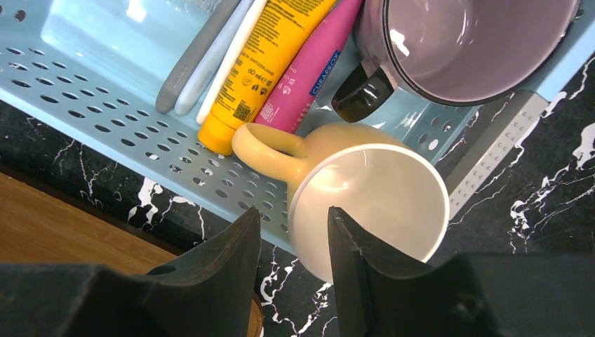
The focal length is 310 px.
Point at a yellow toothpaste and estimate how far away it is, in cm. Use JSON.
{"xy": [290, 19], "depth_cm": 19.2}
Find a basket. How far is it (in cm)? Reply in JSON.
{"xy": [92, 52], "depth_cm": 21.6}
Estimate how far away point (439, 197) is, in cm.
14.6
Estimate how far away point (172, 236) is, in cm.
26.9
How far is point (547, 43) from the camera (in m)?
0.142
